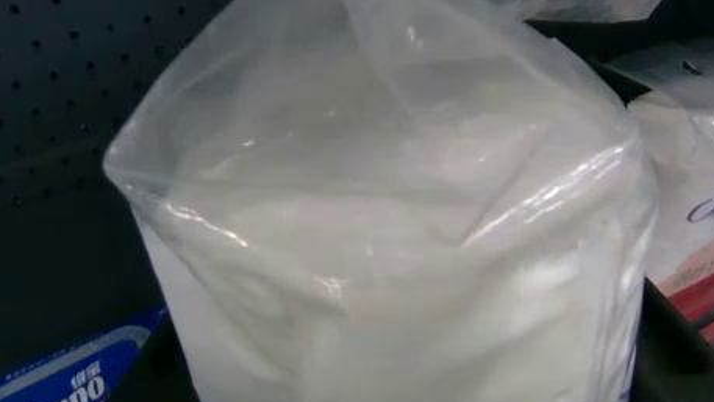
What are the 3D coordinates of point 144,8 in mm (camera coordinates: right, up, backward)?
(-151, 136, -386)

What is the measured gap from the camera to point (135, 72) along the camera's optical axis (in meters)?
0.414

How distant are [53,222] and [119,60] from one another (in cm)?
14.5

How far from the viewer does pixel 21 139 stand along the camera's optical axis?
0.412m

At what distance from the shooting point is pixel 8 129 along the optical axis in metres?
0.403

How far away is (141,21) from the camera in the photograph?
0.391 meters

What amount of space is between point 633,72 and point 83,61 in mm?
370

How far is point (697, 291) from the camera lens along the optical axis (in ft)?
1.357

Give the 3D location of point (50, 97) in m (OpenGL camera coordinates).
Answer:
(-0.227, 0.076, -0.399)

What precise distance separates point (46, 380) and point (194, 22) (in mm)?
268

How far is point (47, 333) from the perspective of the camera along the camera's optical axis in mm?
369

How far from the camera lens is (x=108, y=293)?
1.276 feet

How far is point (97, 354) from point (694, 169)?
0.348 m

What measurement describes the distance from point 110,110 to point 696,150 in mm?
408

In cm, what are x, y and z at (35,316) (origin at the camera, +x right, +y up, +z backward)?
(-23.2, -8.4, -37.8)

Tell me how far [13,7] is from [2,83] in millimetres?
56

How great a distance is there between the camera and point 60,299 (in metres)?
0.387

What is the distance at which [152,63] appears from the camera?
0.414 metres
